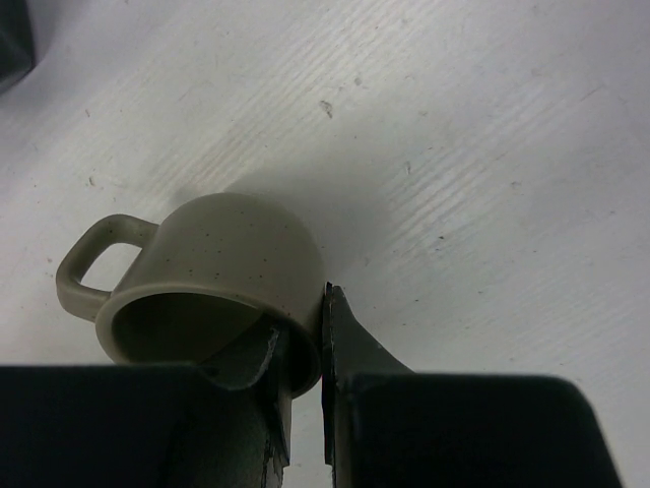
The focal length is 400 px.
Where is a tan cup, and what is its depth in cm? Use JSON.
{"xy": [231, 259], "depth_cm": 11.4}
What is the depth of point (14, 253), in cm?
17.4
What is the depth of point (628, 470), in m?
0.190
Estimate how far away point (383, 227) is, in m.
0.159
